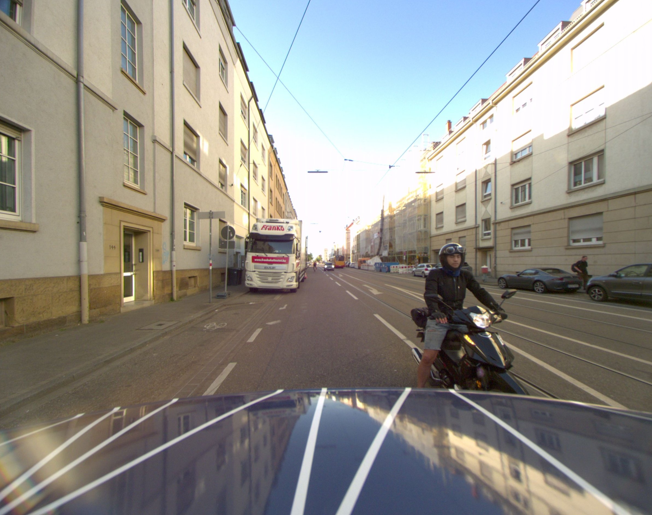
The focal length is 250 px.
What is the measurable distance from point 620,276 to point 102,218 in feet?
54.2

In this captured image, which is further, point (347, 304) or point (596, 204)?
point (596, 204)

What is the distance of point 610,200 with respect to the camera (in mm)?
12449

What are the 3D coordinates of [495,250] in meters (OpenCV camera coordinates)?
(13.74, -0.54, 20.27)

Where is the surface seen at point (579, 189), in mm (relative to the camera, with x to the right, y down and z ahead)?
(13969, -3718, 13884)

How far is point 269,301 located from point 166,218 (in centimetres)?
487

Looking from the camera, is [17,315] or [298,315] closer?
[17,315]

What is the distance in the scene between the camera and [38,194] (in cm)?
476

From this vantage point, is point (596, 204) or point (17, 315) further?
point (596, 204)

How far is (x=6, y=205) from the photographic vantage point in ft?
14.6

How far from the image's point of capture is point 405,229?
3512 centimetres

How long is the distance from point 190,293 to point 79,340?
18.9ft

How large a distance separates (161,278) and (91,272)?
268 cm

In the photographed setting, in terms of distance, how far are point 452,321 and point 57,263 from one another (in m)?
7.28

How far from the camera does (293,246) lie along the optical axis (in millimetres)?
11756

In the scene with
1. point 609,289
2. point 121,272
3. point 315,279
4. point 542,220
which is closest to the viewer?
point 121,272

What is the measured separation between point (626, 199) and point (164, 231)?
20.2m

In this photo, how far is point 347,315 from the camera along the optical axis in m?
7.58

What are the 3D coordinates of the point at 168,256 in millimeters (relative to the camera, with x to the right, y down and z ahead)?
(-5721, -44, 8944)

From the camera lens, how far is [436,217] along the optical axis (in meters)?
30.1

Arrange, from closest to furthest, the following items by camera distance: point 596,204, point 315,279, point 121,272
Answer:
point 121,272
point 596,204
point 315,279

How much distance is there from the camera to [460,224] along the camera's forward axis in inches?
988

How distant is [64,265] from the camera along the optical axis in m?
5.21
